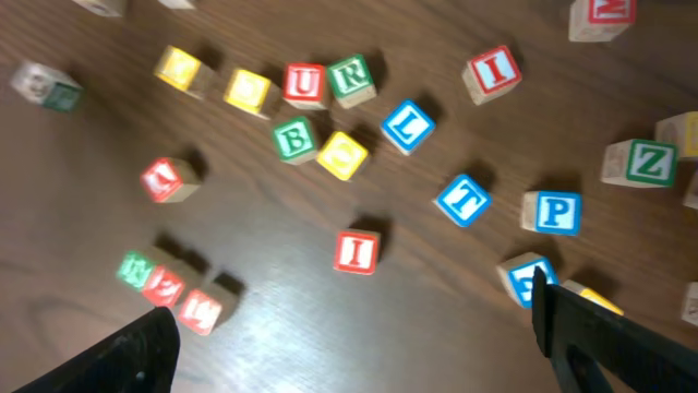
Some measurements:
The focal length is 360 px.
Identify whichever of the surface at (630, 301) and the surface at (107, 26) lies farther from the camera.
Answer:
The surface at (107, 26) is further away.
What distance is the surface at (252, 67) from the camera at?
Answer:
The surface at (252, 67) sits about 32.5 cm away.
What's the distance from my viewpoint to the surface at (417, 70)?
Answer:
Roughly 30.3 cm.
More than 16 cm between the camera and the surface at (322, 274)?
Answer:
yes
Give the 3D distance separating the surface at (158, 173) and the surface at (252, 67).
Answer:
Close to 12.6 cm.
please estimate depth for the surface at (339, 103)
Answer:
The depth is 31.2 cm.
